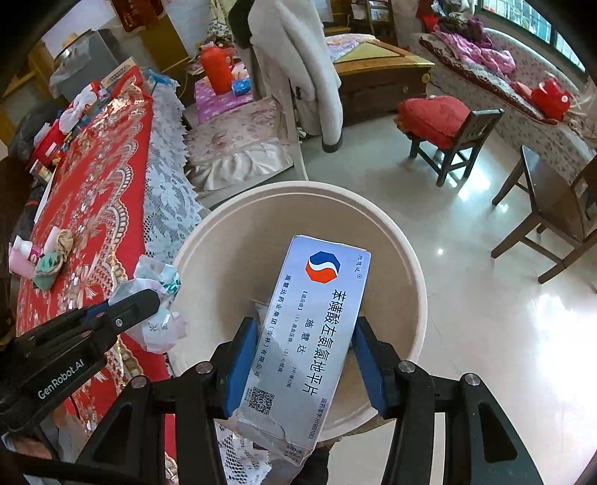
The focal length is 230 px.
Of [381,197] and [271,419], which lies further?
[381,197]

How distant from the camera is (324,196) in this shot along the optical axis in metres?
0.242

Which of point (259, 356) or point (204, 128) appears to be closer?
point (259, 356)

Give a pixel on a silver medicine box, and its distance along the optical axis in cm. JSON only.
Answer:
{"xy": [306, 328], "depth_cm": 10.9}

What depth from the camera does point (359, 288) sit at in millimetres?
113

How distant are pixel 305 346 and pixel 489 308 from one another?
3.480 ft

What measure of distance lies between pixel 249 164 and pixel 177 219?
1.237 ft

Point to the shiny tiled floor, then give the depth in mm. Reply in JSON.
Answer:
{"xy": [466, 298], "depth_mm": 794}

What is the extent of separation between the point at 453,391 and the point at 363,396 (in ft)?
0.440

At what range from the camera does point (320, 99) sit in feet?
1.549

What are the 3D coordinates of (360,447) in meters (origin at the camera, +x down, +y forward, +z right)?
(0.681, 0.641, 0.224)

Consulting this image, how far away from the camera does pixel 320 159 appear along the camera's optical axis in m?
1.183

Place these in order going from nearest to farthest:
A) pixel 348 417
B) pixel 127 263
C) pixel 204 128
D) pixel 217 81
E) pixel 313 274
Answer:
pixel 313 274
pixel 348 417
pixel 127 263
pixel 204 128
pixel 217 81

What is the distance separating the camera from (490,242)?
850 millimetres

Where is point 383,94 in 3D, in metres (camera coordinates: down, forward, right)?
(-1.059, 1.077, 0.515)

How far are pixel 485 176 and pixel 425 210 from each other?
590 mm

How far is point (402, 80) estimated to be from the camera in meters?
0.976

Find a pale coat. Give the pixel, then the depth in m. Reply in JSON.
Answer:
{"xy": [298, 67], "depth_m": 0.371}

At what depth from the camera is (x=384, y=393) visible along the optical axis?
2.59 inches

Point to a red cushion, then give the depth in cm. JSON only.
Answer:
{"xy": [434, 115], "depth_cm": 72.9}

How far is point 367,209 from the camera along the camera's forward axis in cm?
22.3
